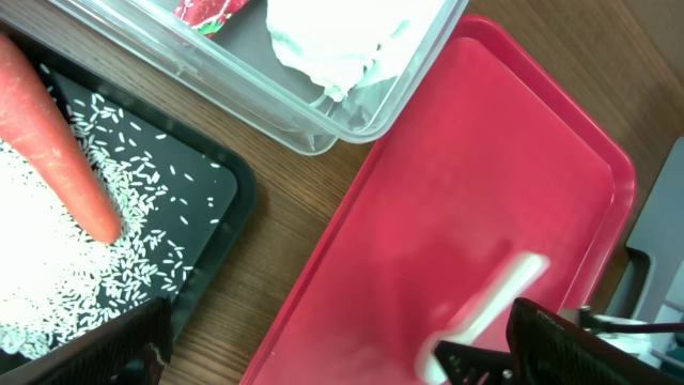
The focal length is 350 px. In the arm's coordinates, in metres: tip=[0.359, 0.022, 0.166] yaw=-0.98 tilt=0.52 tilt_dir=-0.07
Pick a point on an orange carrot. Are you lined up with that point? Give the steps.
Orange carrot: pixel (34, 127)
Going straight down, the gripper lands at: (262, 226)
Offset right in the picture ~ -0.125 m
Offset up in the picture ~ 0.062 m
Picture right, in the arm's axes = (cos(yaw), sin(yaw)) = (cos(-0.98), sin(-0.98)) = (0.557, -0.830)
Picture up, in the arm's axes = (-sin(yaw), cos(yaw)) = (0.830, 0.557)
Move = offset right * picture right + offset up * picture up = -0.125 * (0.557, -0.830) + 0.062 * (0.830, 0.557) = (-0.018, 0.138) m
Goal = tip + move = (0.359, 0.022) + (-0.018, 0.138) = (0.341, 0.160) m
Length of the move = sqrt((-0.018)**2 + 0.138**2) = 0.139 m
Lined up (within 0.02 m)? 0.139 >= 0.02, so no
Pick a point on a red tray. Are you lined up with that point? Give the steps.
Red tray: pixel (497, 178)
Going straight down, the gripper lands at: (262, 226)
Offset right in the picture ~ 0.220 m
Offset up in the picture ~ 0.039 m
Picture right, in the arm's axes = (cos(yaw), sin(yaw)) = (cos(-0.98), sin(-0.98)) = (0.557, -0.830)
Picture up, in the arm's axes = (-sin(yaw), cos(yaw)) = (0.830, 0.557)
Move = offset right * picture right + offset up * picture up = 0.220 * (0.557, -0.830) + 0.039 * (0.830, 0.557) = (0.155, -0.161) m
Goal = tip + move = (0.359, 0.022) + (0.155, -0.161) = (0.514, -0.139) m
Length of the move = sqrt(0.155**2 + (-0.161)**2) = 0.223 m
Lined up (within 0.02 m)? 0.223 >= 0.02, so no
